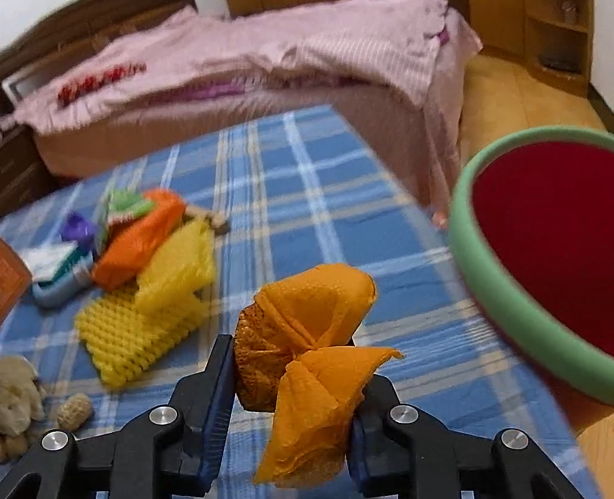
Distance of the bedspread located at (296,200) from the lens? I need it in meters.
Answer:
approx. 0.308 meters
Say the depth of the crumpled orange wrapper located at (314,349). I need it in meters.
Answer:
approx. 0.096 meters
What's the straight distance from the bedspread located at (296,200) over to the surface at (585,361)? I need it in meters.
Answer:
approx. 0.244 meters
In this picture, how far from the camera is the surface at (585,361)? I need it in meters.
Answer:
approx. 0.134 meters
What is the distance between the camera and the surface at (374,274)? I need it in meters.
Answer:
approx. 0.230 meters
